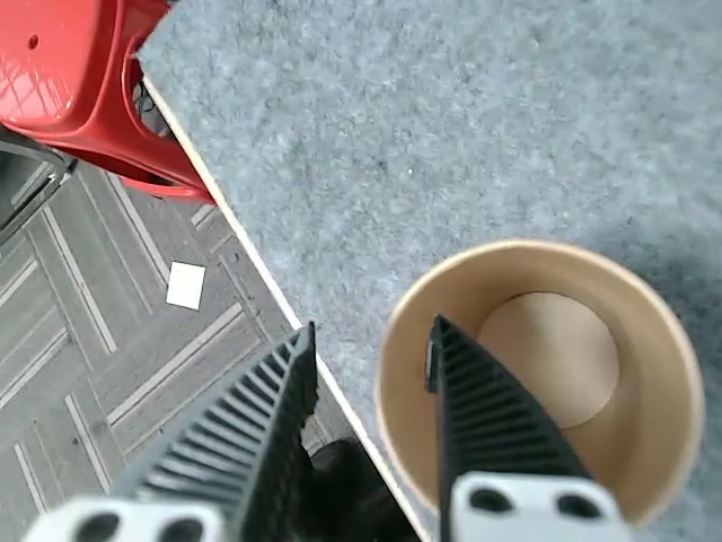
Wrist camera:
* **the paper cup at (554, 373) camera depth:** 0.179 m
